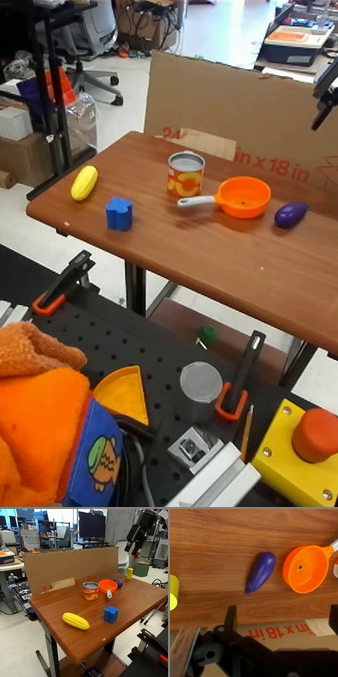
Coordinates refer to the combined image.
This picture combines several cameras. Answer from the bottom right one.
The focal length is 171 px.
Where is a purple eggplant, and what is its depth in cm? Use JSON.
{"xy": [262, 571], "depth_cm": 28.1}
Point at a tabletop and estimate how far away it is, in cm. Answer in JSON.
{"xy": [202, 555], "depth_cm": 27.2}
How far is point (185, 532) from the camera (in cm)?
24.9
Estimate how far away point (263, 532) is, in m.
0.279
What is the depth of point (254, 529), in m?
0.274
